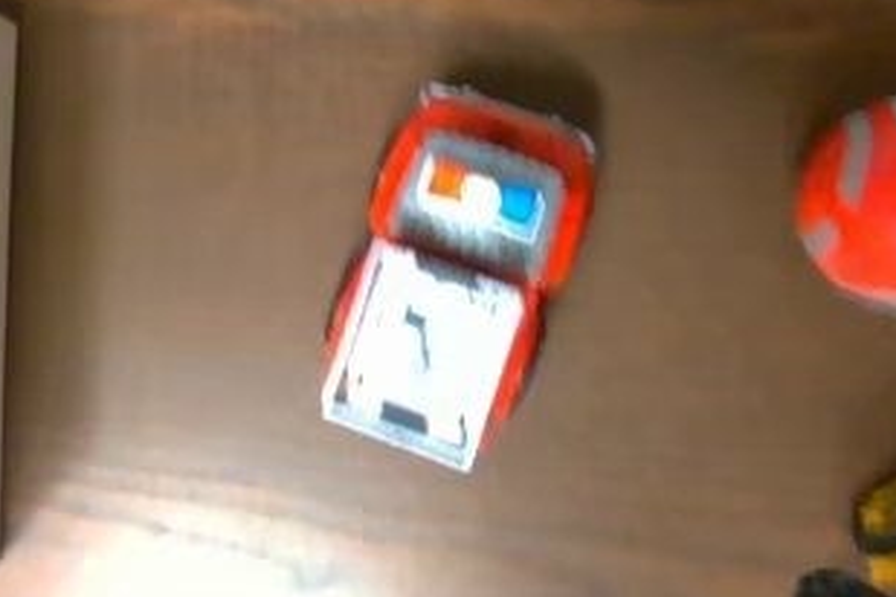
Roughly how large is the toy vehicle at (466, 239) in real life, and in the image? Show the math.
Real span ≈ 9.8 cm
Edges: (399, 443), (512, 105)
Span in the image = sqrt((512 - 399)^2 + (443 - 105)^2) = 356 px
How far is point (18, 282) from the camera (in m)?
0.32
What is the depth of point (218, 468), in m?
0.32
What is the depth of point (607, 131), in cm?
30.0
